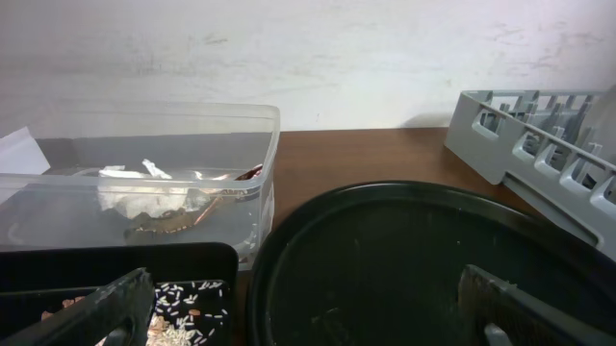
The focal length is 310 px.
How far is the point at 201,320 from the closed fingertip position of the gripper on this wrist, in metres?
0.215

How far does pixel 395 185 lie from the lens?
435mm

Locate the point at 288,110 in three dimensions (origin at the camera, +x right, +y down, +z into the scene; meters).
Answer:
(-0.041, -0.125, 0.616)

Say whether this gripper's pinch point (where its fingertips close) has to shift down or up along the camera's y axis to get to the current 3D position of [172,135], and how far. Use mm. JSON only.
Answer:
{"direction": "up", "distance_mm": 87}

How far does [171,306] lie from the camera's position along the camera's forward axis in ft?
0.903

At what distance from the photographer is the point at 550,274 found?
12.77 inches

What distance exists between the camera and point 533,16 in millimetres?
605

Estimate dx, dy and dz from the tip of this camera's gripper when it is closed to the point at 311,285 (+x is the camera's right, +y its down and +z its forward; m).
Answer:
(0.003, 0.076, 0.208)

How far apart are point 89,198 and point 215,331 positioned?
0.160 meters

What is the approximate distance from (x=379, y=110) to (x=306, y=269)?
0.428 meters

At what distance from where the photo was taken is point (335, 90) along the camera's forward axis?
0.612m

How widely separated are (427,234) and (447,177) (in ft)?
0.544

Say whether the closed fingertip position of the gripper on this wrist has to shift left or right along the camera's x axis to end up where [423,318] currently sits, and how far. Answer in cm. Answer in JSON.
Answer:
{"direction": "right", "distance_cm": 10.3}

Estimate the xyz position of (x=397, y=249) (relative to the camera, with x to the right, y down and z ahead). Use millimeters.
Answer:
(98, 85, 349)

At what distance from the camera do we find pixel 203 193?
27.1 centimetres

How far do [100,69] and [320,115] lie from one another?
0.396 meters

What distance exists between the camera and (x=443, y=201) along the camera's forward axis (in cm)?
43.0

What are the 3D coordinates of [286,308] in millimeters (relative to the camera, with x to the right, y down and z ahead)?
(-20, 121, 280)

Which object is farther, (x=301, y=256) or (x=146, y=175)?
(x=146, y=175)

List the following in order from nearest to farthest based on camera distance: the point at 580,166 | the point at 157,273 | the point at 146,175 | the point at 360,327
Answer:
1. the point at 360,327
2. the point at 157,273
3. the point at 580,166
4. the point at 146,175

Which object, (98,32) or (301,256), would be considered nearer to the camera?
(301,256)

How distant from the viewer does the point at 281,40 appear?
55.2 cm

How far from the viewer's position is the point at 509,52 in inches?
24.98

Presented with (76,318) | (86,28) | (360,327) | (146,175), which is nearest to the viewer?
(76,318)

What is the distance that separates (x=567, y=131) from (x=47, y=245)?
0.843 m

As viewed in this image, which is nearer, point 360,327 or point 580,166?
point 360,327

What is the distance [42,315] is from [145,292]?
0.259m
